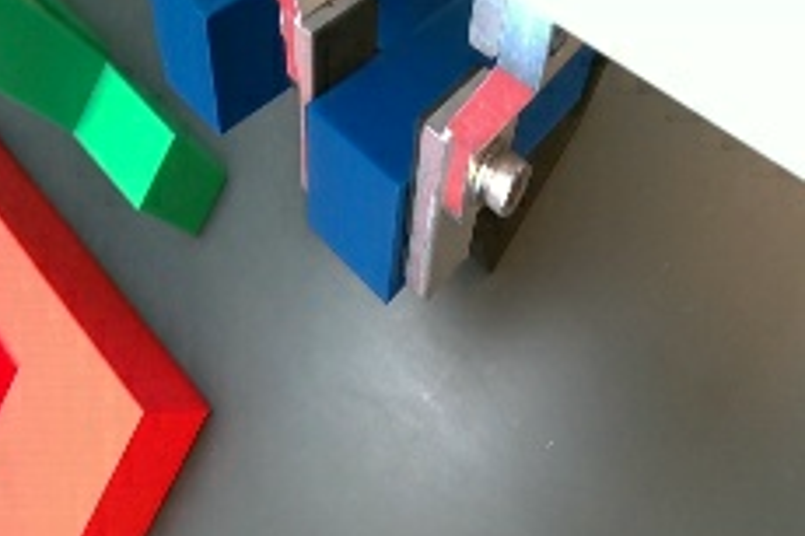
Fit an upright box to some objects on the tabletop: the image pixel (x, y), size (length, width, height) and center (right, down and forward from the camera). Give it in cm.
green block: [155, 166]; [5.2, 3.2, 4.5]; [-11.9, -3.4, 26.2] cm

